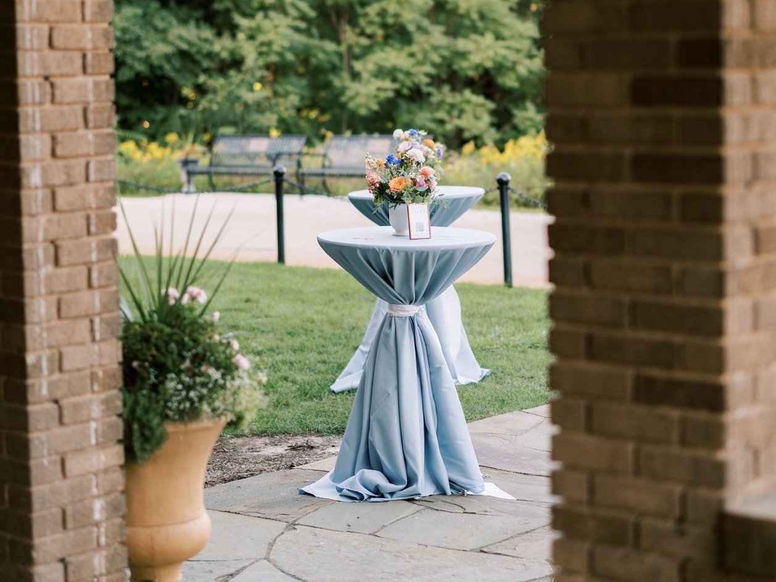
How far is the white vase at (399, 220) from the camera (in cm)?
703.1
